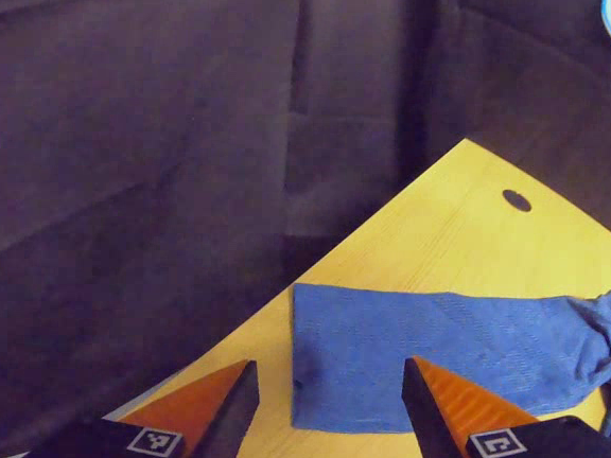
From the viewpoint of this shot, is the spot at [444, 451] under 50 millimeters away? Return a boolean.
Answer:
False
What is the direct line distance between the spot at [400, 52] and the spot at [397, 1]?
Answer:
~110 millimeters.
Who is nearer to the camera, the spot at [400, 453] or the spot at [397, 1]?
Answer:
The spot at [400, 453].
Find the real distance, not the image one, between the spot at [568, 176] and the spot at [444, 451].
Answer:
~599 millimeters.
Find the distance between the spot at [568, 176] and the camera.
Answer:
~462 millimeters.
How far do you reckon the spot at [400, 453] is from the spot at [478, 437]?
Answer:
~182 millimeters.
